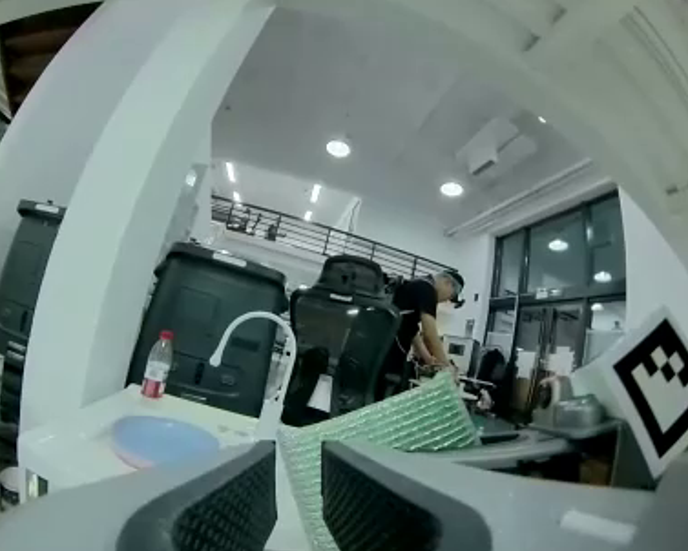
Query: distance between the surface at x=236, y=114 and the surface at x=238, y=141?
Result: 0.73 m.
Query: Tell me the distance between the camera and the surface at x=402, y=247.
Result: 7.00 m.
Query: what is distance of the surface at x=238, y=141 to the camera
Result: 6.00 m.
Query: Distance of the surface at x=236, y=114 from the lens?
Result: 5.39 m.
